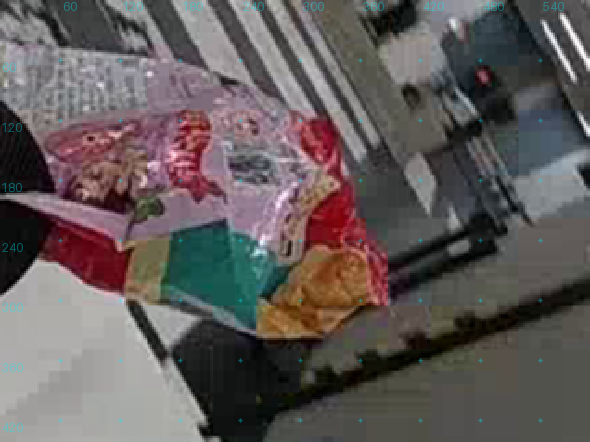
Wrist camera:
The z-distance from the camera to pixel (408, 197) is 6.0 m.
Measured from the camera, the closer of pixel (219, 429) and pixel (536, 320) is pixel (536, 320).
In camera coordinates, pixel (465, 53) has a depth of 14.3 m.
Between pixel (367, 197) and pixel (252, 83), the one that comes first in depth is pixel (252, 83).
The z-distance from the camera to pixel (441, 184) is 8.8 m.
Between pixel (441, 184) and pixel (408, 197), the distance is 2.9 m.
